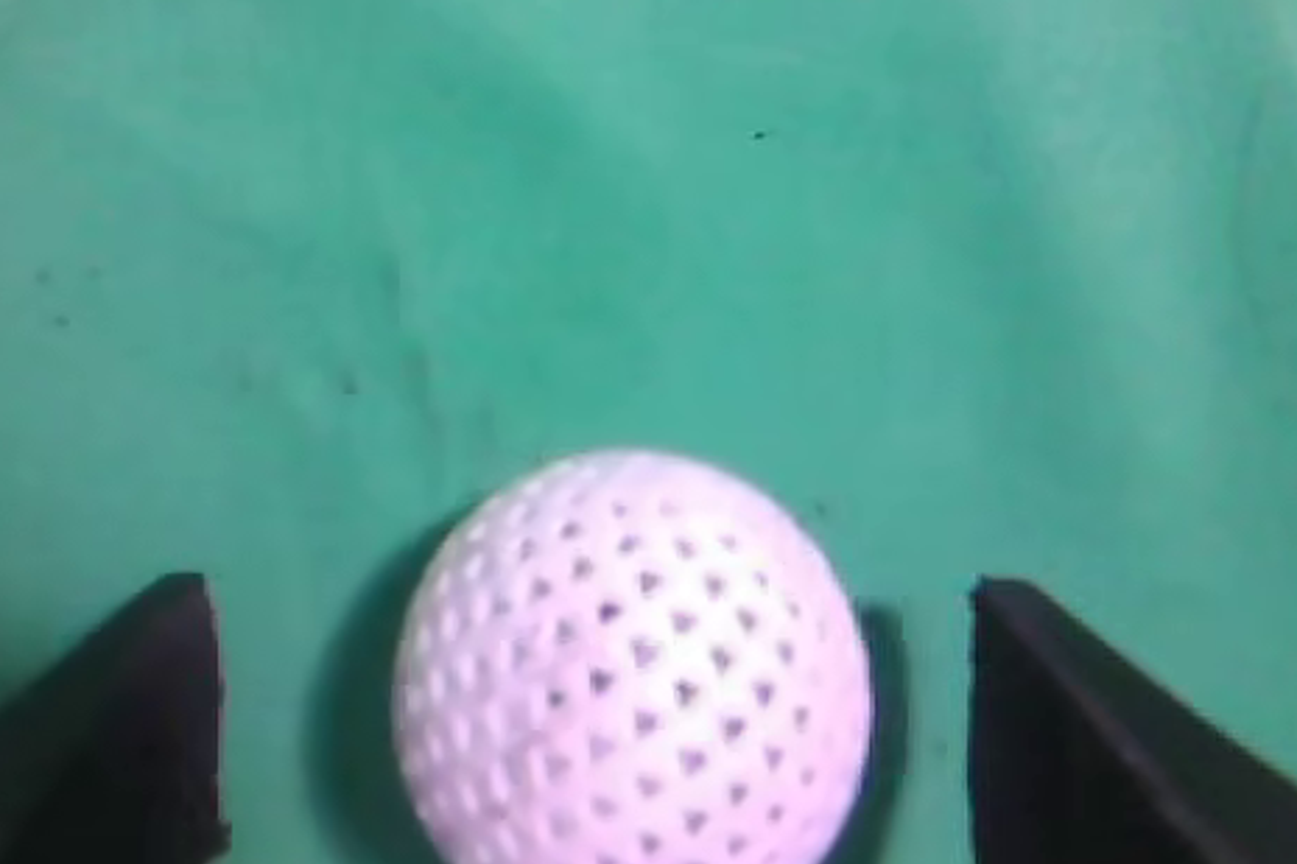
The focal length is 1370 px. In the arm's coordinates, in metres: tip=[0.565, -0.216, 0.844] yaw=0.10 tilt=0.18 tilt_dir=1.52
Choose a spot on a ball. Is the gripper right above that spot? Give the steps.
Ball: pixel (635, 700)
Spot straight below the gripper: (582, 564)
Error right in the image: about 0.004 m
Error up in the image: about -0.002 m
Image right, in the arm's axes = (cos(yaw), sin(yaw)) = (cos(0.10), sin(0.10)) = (0.995, 0.100)
Image up, in the arm's axes = (-sin(yaw), cos(yaw)) = (-0.100, 0.995)
Move = error right * image right + error up * image up = 0.004 * (0.995, 0.100) + (-0.002) * (-0.100, 0.995) = (0.004, -0.002) m
New position = tip + move = (0.565, -0.216) + (0.004, -0.002) = (0.569, -0.218) m
Distance to move = sqrt(0.004^2 + (-0.002)^2) = 0.004 m
Lined up (within 0.02 m)? 0.004 < 0.02, so yes
